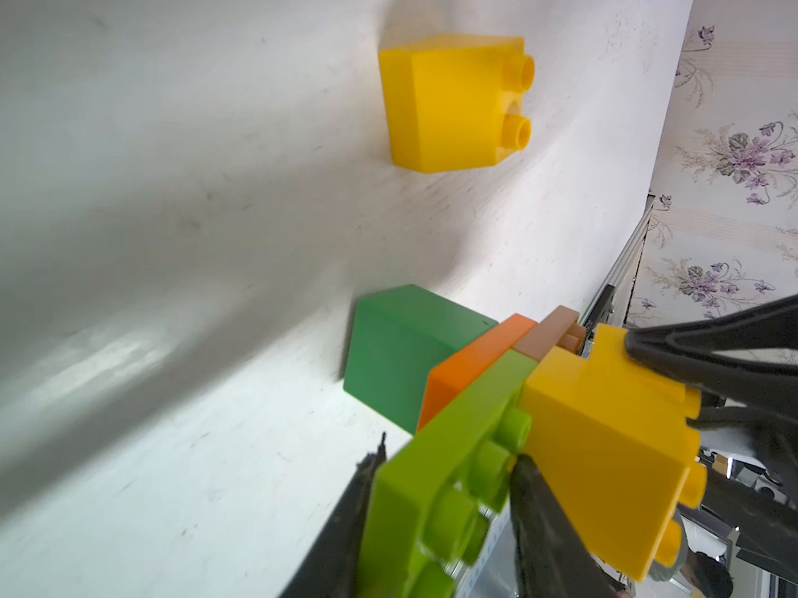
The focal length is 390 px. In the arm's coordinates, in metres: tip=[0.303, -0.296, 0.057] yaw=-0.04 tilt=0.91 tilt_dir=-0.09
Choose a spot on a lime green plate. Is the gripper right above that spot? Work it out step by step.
Lime green plate: pixel (439, 488)
Spot straight below the gripper: (319, 373)
Error right in the image ≈ -0.016 m (measured parallel to the ground, though from here the point appears right of the landing spot)
Error up in the image ≈ 0.025 m (measured parallel to the ground, though from here the point appears below the landing spot)
Image right, in the arm's axes = (cos(yaw), sin(yaw)) = (cos(-0.04), sin(-0.04)) = (0.999, -0.040)
Image up, in the arm's axes = (-sin(yaw), cos(yaw)) = (0.040, 0.999)
Move = error right × image right + error up × image up = -0.016 × (0.999, -0.040) + 0.025 × (0.040, 0.999) = (-0.015, 0.026) m
New position = tip + move = (0.303, -0.296) + (-0.015, 0.026) = (0.288, -0.270) m
Distance to move = √((-0.015)² + 0.026²) = 0.030 m
Lined up (within 0.02 m)? 0.030 ≥ 0.02, so no
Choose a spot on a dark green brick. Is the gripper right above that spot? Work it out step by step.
Dark green brick: pixel (410, 351)
Spot straight below the gripper: (319, 373)
Error right in the image ≈ 0.021 m
Error up in the image ≈ 0.006 m
Image right, in the arm's axes = (cos(yaw), sin(yaw)) = (cos(-0.04), sin(-0.04)) = (0.999, -0.040)
Image up, in the arm's axes = (-sin(yaw), cos(yaw)) = (0.040, 0.999)
Move = error right × image right + error up × image up = 0.021 × (0.999, -0.040) + 0.006 × (0.040, 0.999) = (0.021, 0.005) m
New position = tip + move = (0.303, -0.296) + (0.021, 0.005) = (0.324, -0.291) m
Distance to move = √(0.021² + 0.005²) = 0.022 m
Lined up (within 0.02 m)? 0.022 ≥ 0.02, so no
